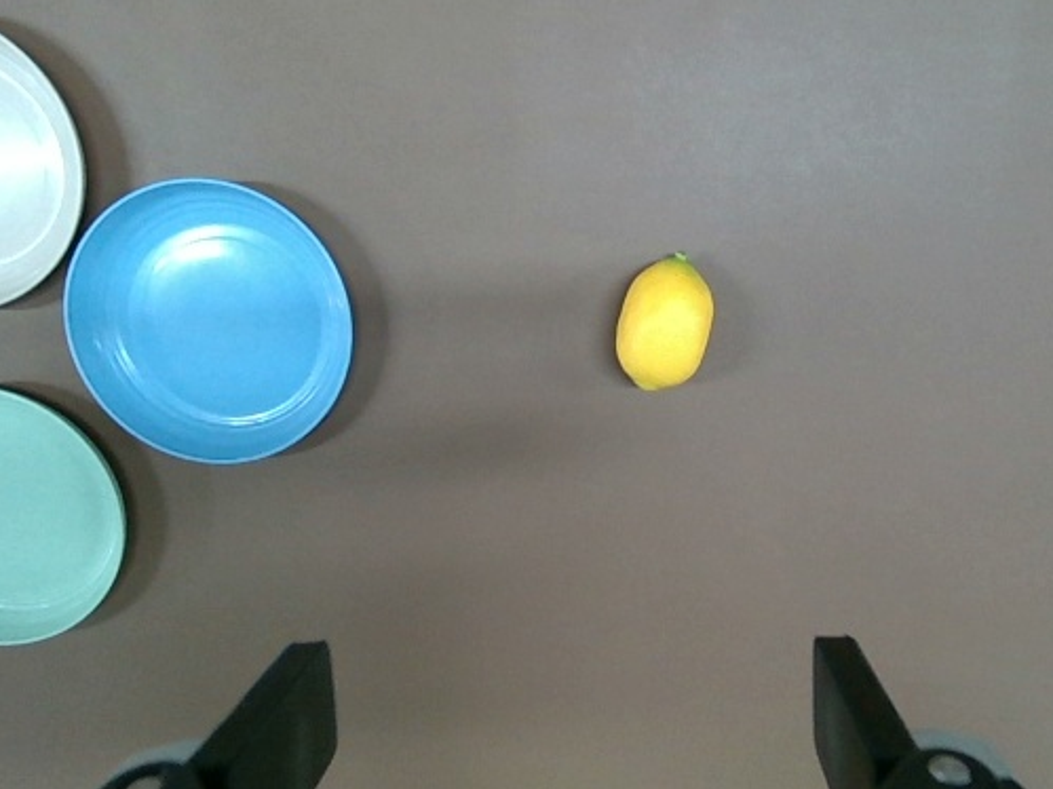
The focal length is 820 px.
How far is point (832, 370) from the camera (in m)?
0.589
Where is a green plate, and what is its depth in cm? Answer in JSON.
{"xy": [36, 498], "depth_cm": 59.4}
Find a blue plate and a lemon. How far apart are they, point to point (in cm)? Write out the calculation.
Blue plate: at (205, 302), depth ≈ 57.1 cm
Lemon: at (663, 328), depth ≈ 52.8 cm
Difference in the image plane ≈ 32.1 cm
Depth difference = 57.1 − 52.8 = 4.3 cm
Distance = √(difference in the image plane² + depth difference²) = √(32.1² + 4.3²) = 32.4 cm
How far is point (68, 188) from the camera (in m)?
0.553
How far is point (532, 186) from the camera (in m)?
0.566
